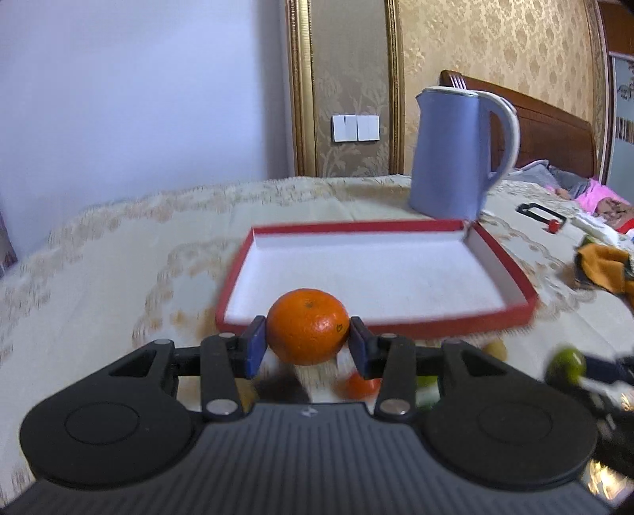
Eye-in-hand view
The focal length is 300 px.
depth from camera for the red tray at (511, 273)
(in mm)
Around 288 mm.
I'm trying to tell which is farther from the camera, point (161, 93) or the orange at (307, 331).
It would be point (161, 93).
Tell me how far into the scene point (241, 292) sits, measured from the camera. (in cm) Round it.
Looks like 32 cm.
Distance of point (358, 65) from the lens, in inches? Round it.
Roughly 33 in from the viewpoint.
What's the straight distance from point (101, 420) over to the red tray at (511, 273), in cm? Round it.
approx 37 cm
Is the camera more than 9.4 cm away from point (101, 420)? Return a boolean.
false
